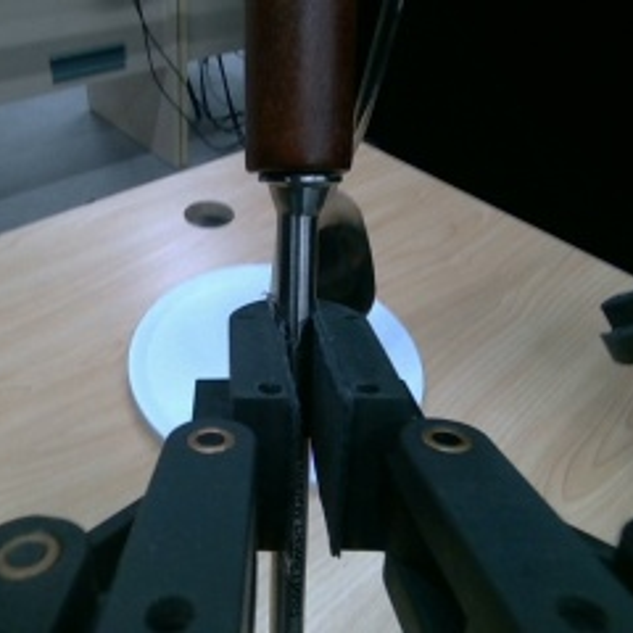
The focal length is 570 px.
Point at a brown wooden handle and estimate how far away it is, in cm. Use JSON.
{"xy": [299, 43], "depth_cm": 8.9}
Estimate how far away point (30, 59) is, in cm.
135.6
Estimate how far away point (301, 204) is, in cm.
9.7
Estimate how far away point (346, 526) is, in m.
0.081
